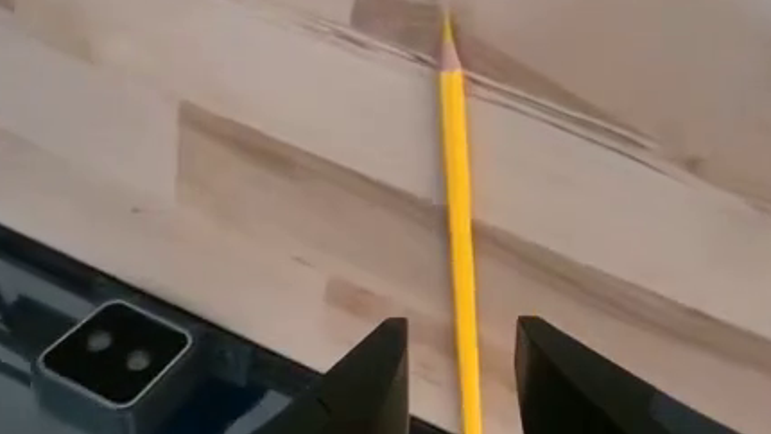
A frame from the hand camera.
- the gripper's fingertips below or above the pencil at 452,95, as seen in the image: below
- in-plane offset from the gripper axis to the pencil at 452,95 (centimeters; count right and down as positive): [0.1, -3.6]
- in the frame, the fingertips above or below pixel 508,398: above
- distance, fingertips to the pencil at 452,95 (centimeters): 8.5
